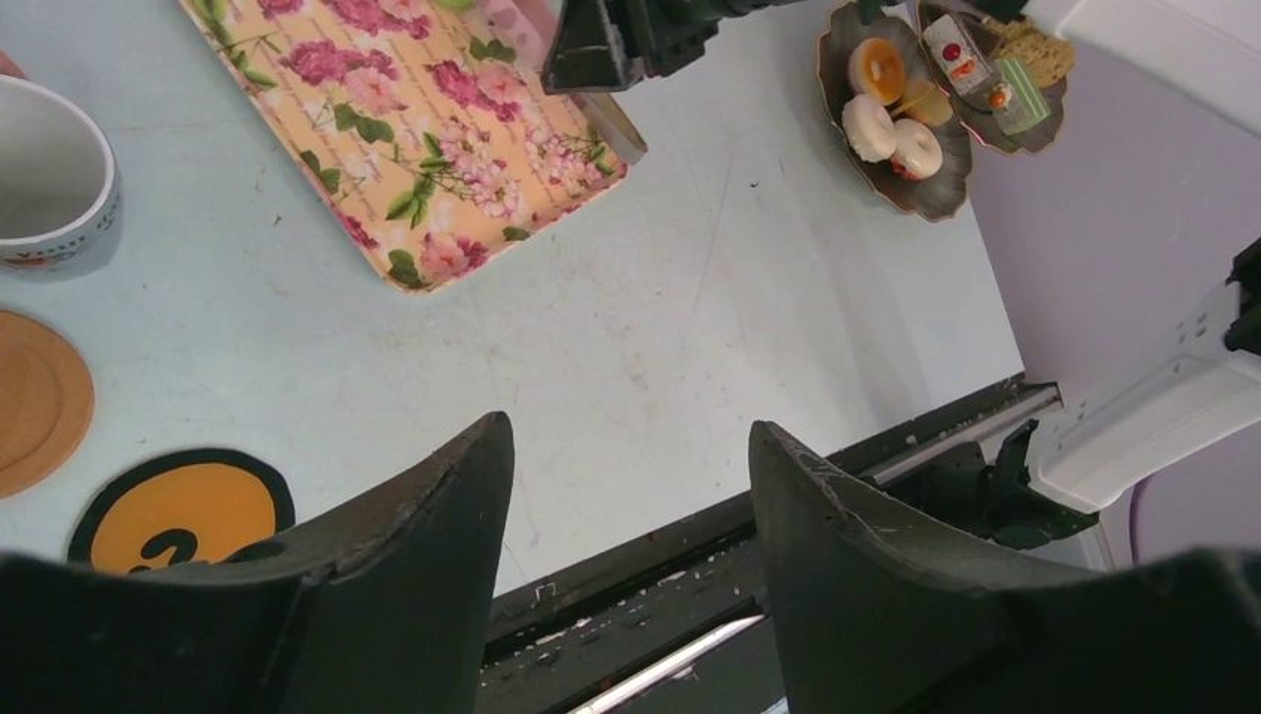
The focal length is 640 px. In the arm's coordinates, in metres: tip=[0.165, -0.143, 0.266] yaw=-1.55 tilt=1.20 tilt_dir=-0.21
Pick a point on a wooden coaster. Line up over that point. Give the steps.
Wooden coaster: at (45, 380)
Going straight down, the gripper lands at: (395, 486)
Offset right in the image ~ -0.161 m
Offset up in the image ~ 0.043 m
Image right, in the arm's axes = (cos(yaw), sin(yaw)) = (cos(-1.55), sin(-1.55)) = (0.021, -1.000)
Image up, in the arm's axes = (-sin(yaw), cos(yaw)) = (1.000, 0.021)
Move = offset right * image right + offset up * image up = -0.161 * (0.021, -1.000) + 0.043 * (1.000, 0.021) = (0.040, 0.162) m
New position = tip + move = (0.165, -0.143) + (0.040, 0.162) = (0.205, 0.019) m
Length of the move = sqrt(0.040**2 + 0.162**2) = 0.167 m
Lined up before the move (within 0.02 m)? 0.167 >= 0.02, so no
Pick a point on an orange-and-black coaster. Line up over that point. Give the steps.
Orange-and-black coaster: at (198, 502)
Going straight down, the gripper lands at: (395, 486)
Offset right in the image ~ -0.095 m
Offset up in the image ~ -0.011 m
Image right, in the arm's axes = (cos(yaw), sin(yaw)) = (cos(-1.55), sin(-1.55)) = (0.021, -1.000)
Image up, in the arm's axes = (-sin(yaw), cos(yaw)) = (1.000, 0.021)
Move = offset right * image right + offset up * image up = -0.095 * (0.021, -1.000) + (-0.011) * (1.000, 0.021) = (-0.013, 0.095) m
New position = tip + move = (0.165, -0.143) + (-0.013, 0.095) = (0.152, -0.048) m
Length of the move = sqrt((-0.013)**2 + 0.095**2) = 0.096 m
Lined up before the move (within 0.02 m)? 0.096 >= 0.02, so no
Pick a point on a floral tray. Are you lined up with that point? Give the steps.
Floral tray: at (448, 156)
Going straight down, the gripper lands at: (395, 486)
Offset right in the image ~ 0.013 m
Offset up in the image ~ 0.216 m
Image right, in the arm's axes = (cos(yaw), sin(yaw)) = (cos(-1.55), sin(-1.55)) = (0.021, -1.000)
Image up, in the arm's axes = (-sin(yaw), cos(yaw)) = (1.000, 0.021)
Move = offset right * image right + offset up * image up = 0.013 * (0.021, -1.000) + 0.216 * (1.000, 0.021) = (0.216, -0.008) m
New position = tip + move = (0.165, -0.143) + (0.216, -0.008) = (0.381, -0.151) m
Length of the move = sqrt(0.216**2 + (-0.008)**2) = 0.216 m
Lined up (within 0.02 m)? 0.216 >= 0.02, so no
